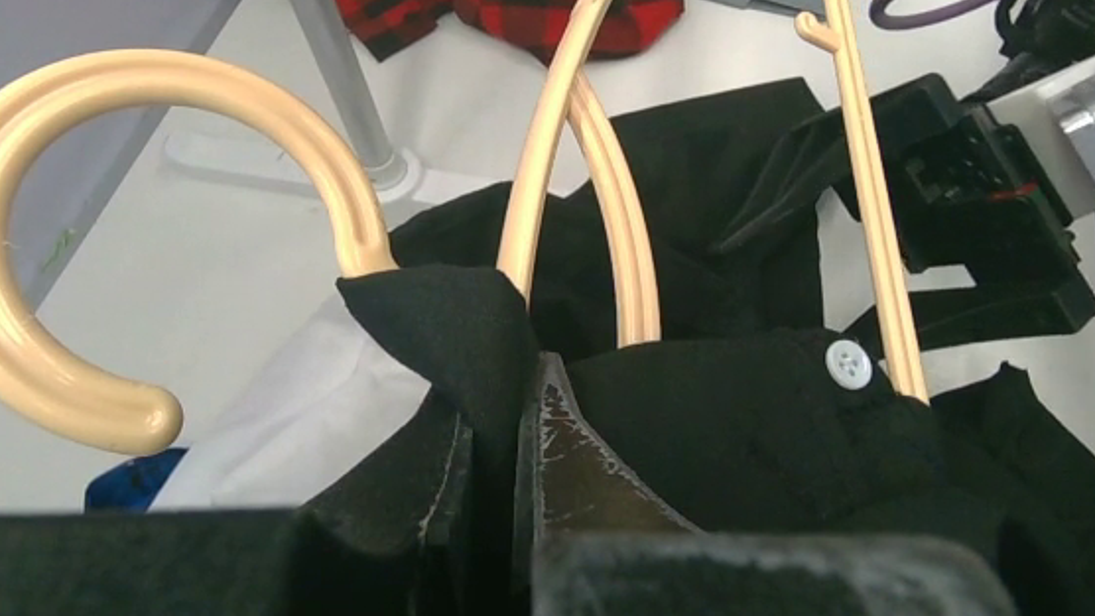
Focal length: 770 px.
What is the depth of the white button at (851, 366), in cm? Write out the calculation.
Real size ≈ 1.2 cm
Opposite edges: (830, 345), (867, 382)
Size in the image = √((867 − 830)² + (382 − 345)²) = 52 px
Depth = focal length × real size / size in the image = 770 × 1.2 / 52 = 17.8 cm
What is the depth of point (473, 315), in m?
0.12
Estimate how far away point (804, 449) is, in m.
0.15
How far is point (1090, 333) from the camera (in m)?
0.46
